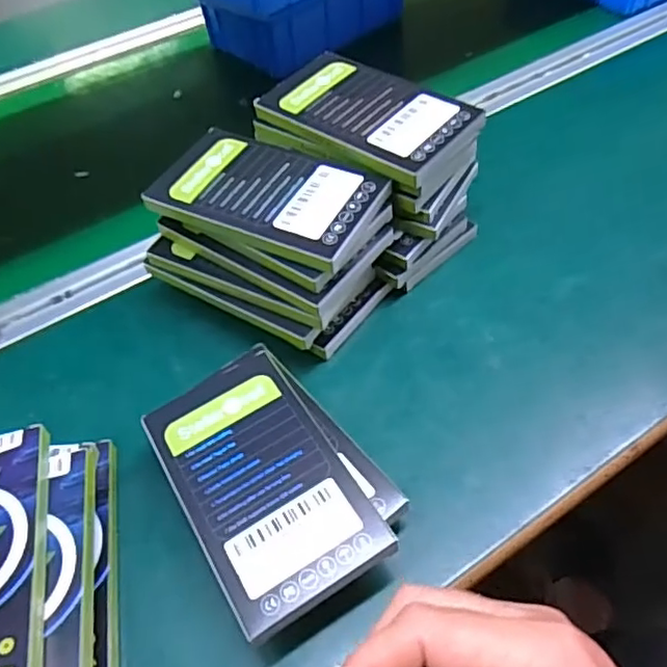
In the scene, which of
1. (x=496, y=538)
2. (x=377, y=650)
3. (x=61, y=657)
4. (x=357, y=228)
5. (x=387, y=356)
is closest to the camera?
(x=377, y=650)

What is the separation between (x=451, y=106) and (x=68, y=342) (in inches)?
11.85

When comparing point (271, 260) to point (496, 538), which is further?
point (271, 260)

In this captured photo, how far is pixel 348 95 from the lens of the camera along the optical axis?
0.415 metres

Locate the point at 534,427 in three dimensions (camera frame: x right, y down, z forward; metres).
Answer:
(0.117, 0.054, 0.361)

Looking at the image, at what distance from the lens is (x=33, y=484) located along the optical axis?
30.8 centimetres

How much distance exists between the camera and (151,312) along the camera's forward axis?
0.436 m

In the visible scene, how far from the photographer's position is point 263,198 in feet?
1.223

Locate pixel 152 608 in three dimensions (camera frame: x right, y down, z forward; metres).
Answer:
(-0.092, 0.139, 0.320)

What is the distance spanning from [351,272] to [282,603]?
0.617 feet

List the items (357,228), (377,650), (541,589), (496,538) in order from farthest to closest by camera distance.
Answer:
(541,589) → (357,228) → (496,538) → (377,650)

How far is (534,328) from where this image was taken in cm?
40.1

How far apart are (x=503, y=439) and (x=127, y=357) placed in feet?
0.807

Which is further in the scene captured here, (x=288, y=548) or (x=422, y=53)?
(x=422, y=53)

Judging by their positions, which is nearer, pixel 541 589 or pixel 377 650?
pixel 377 650

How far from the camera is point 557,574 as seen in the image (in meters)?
1.009

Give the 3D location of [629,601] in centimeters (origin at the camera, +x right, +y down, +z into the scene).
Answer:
(47.3, 42.7, 99.7)

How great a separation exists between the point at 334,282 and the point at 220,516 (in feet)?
0.471

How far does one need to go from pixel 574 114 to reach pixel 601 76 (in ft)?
0.250

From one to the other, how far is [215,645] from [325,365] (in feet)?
0.552

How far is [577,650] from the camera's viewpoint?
189mm

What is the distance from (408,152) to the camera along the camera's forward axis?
37.3 cm

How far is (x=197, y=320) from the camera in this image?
1.389 ft
